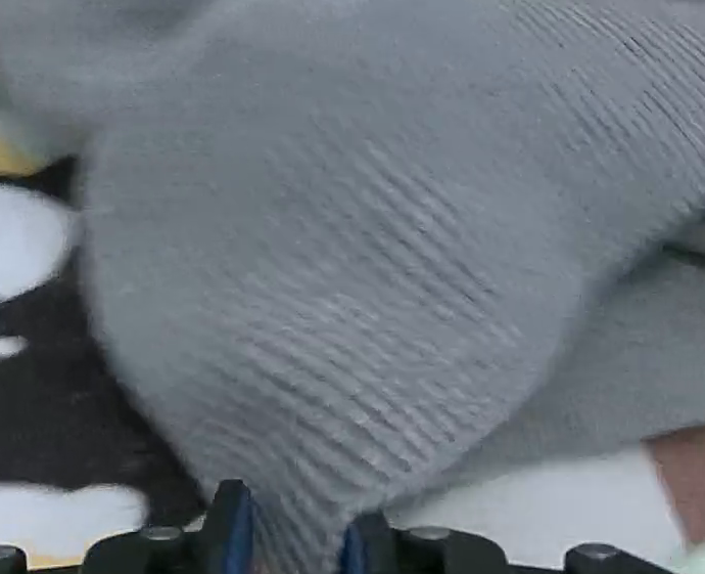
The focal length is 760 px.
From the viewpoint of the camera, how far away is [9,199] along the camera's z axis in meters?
0.200

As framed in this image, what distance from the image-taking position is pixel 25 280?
0.187 metres

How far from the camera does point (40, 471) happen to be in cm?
15.9

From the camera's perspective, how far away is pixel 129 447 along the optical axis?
0.560 ft

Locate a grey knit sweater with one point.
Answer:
[341, 220]
